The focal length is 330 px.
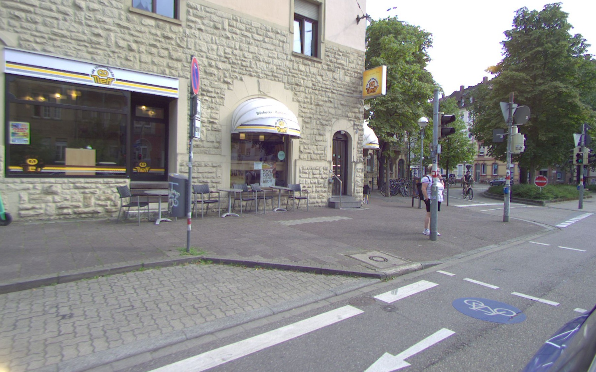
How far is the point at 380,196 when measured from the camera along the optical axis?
19383 millimetres

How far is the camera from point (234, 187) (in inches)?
386

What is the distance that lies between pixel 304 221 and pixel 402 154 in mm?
38601

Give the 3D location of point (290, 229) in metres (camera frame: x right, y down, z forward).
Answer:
(-0.18, 0.96, 7.70)

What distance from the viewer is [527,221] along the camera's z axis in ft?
36.6

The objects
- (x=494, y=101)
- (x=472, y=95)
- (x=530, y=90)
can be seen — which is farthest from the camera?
(x=472, y=95)

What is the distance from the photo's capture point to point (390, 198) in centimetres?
1804

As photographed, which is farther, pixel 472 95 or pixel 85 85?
pixel 472 95

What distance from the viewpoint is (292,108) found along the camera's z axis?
11132mm

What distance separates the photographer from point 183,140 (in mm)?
9062

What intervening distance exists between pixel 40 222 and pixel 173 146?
3.52 meters

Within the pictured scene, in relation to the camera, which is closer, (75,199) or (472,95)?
(75,199)

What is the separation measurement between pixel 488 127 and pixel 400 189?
11.1 m

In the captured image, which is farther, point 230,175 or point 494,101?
point 494,101

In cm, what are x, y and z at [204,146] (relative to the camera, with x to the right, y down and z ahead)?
(-268, -110, 942)

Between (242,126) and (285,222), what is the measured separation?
3.03 meters

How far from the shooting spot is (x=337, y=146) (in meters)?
15.5

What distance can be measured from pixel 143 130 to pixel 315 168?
7.29m

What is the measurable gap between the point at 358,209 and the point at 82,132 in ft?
34.5

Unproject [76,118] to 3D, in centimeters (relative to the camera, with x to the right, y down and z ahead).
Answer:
(-818, -242, 1203)

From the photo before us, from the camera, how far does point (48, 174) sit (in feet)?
23.9

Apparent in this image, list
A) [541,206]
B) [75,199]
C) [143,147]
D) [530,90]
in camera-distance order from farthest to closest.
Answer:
[530,90]
[541,206]
[143,147]
[75,199]

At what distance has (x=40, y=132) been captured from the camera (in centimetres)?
1142
